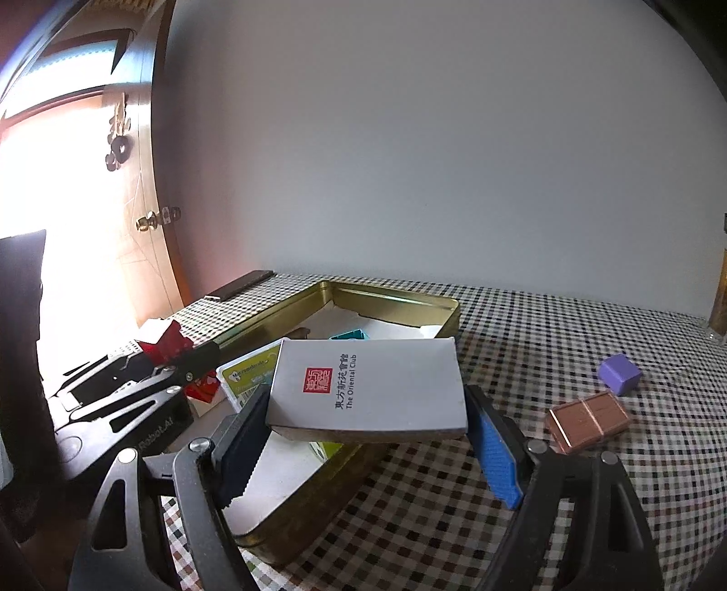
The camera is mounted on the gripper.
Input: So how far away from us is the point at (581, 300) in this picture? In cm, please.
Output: About 35.6 centimetres
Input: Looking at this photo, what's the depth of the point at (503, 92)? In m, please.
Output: About 0.287 metres
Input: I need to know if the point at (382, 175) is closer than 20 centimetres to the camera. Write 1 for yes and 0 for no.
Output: 0
